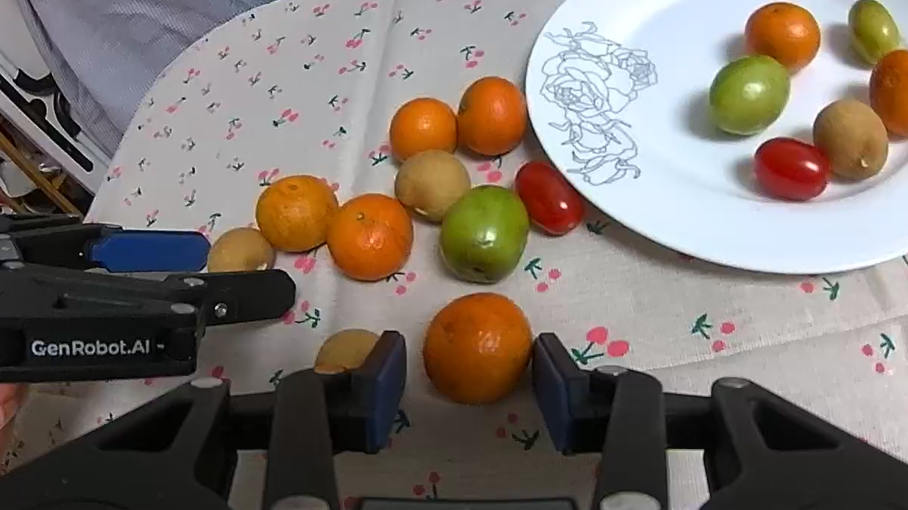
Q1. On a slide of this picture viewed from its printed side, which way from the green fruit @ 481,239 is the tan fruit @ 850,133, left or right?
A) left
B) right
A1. B

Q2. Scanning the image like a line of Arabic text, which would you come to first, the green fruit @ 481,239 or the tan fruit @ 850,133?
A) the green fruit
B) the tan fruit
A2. B

